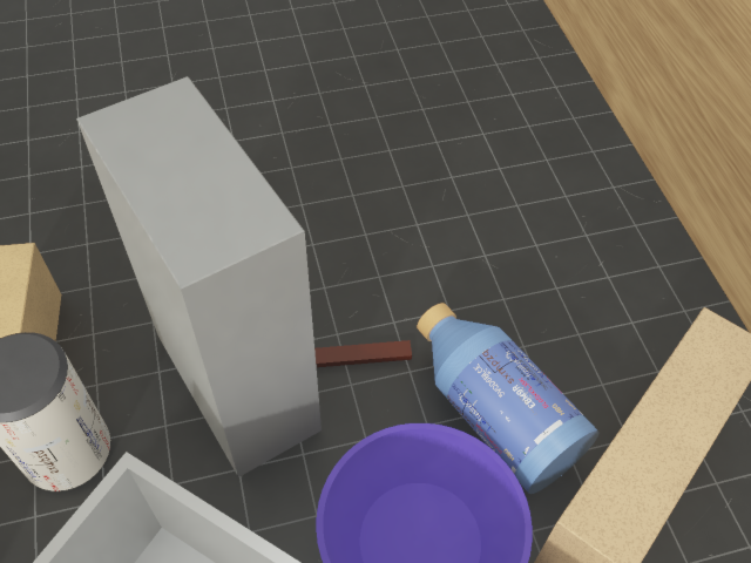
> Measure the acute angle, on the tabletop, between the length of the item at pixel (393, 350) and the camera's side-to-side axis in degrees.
Approximately 6 degrees.
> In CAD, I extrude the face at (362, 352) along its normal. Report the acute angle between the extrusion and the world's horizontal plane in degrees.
Approximately 90 degrees.
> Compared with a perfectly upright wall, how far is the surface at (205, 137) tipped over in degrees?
Approximately 90 degrees.
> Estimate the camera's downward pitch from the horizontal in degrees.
Approximately 54 degrees.
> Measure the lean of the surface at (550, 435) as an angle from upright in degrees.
Approximately 75 degrees.
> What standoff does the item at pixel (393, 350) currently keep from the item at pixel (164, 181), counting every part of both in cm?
Approximately 0.8 cm.
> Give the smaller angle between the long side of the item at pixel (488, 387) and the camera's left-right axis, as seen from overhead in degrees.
Approximately 54 degrees.
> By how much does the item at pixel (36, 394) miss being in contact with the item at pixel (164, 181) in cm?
Approximately 6.7 cm.
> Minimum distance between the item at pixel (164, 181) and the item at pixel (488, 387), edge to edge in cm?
Approximately 9.1 cm.
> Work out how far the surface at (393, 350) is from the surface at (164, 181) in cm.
Approximately 27.8 cm.
